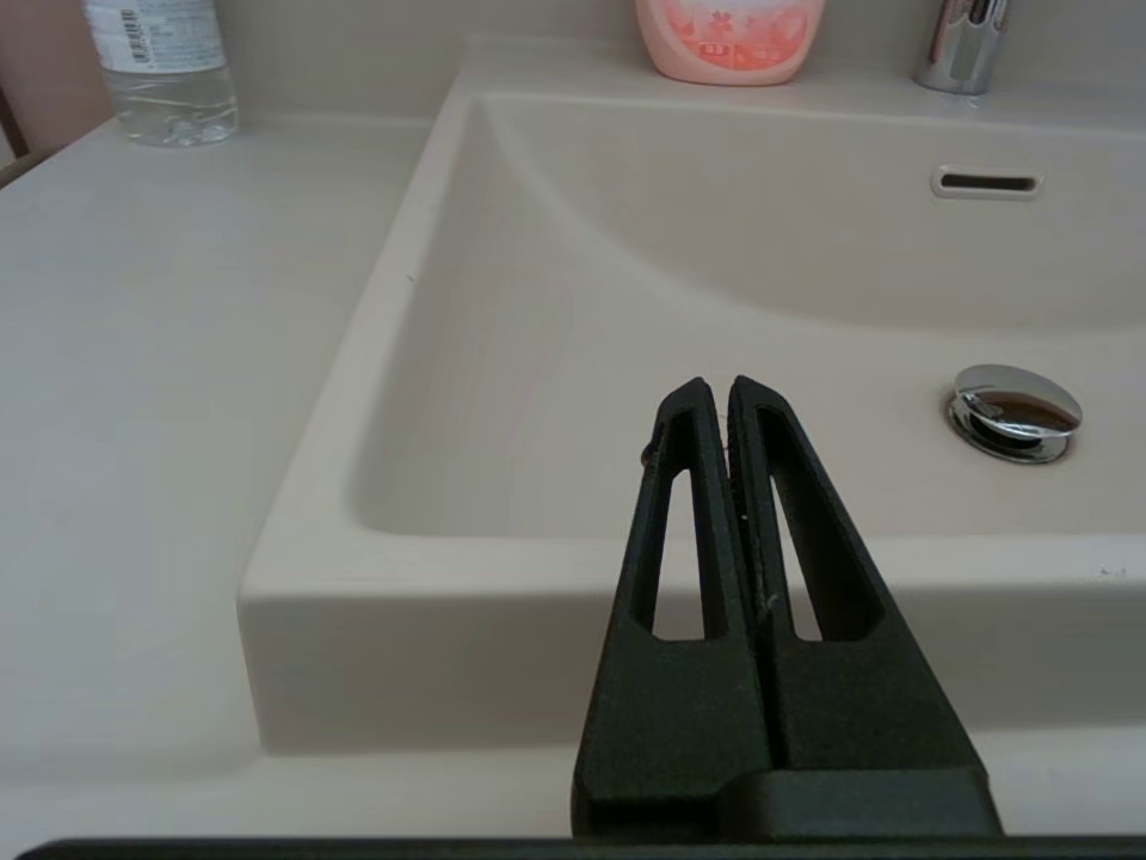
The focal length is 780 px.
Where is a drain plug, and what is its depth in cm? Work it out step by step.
Pixel: (1015, 411)
Edges: (951, 389), (1073, 439)
Size in pixels = √((1073 − 951)² + (439 − 389)²) = 132 px
Real size ≈ 6.4 cm
Depth = focal length × real size / size in pixels = 780 × 6.4 / 132 = 37.8 cm
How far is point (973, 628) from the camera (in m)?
0.157
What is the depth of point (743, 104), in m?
0.417
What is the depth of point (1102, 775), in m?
0.176
